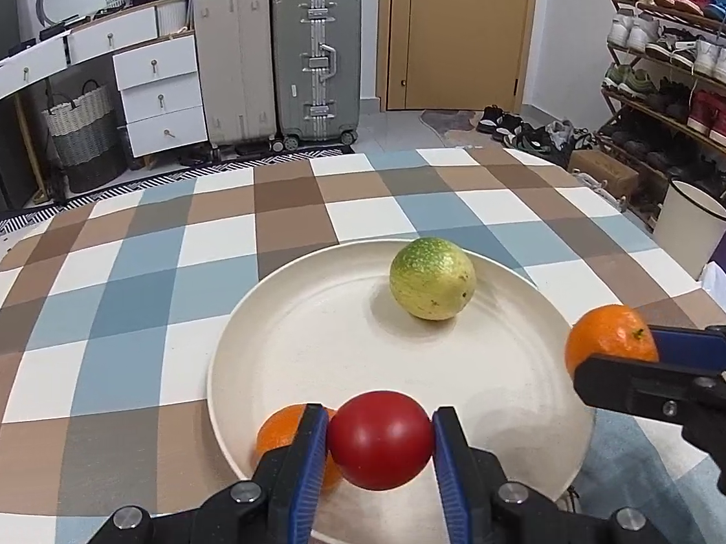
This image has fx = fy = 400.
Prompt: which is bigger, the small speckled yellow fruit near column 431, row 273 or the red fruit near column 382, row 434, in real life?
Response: The small speckled yellow fruit.

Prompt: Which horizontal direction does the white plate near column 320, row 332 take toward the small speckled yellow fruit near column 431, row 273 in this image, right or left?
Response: Right.

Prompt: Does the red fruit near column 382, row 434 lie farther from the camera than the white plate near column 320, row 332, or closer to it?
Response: Closer.

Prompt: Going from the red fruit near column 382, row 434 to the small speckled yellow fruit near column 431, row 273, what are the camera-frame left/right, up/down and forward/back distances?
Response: Right 3.4 centimetres / up 6.1 centimetres / forward 15.5 centimetres.

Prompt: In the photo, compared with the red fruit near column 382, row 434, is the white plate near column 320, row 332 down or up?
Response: Up.

